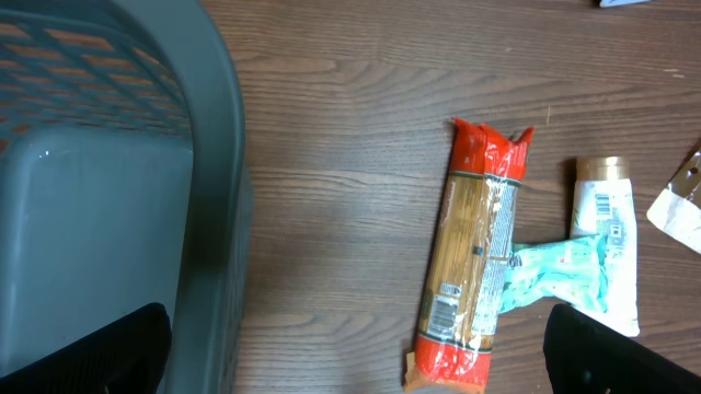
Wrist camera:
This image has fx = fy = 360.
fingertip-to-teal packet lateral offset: 8.8 inches to the right.
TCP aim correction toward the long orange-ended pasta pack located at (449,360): 4.1 inches to the right, 9.8 inches down.
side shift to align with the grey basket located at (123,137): 9.2 inches to the left.
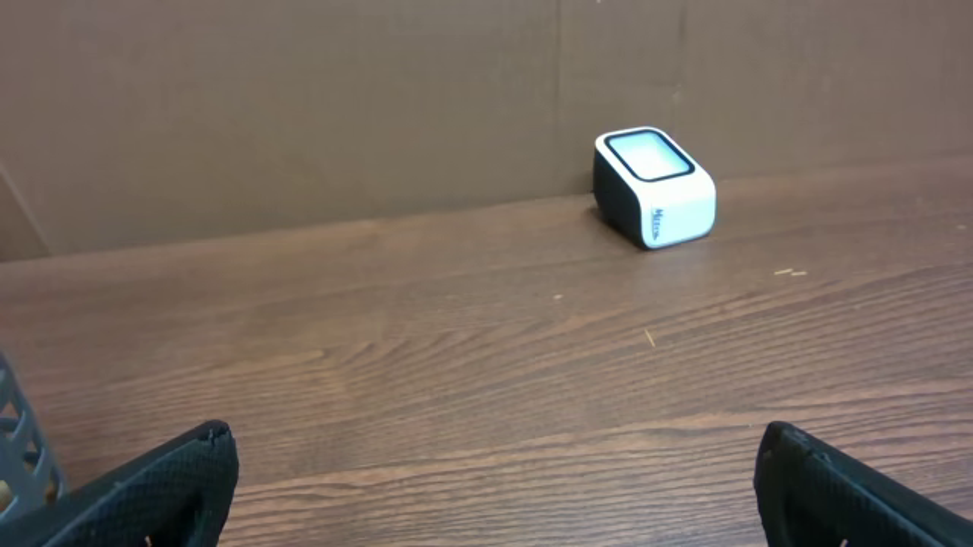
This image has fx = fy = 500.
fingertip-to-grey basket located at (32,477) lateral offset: 8.5 inches to the left.
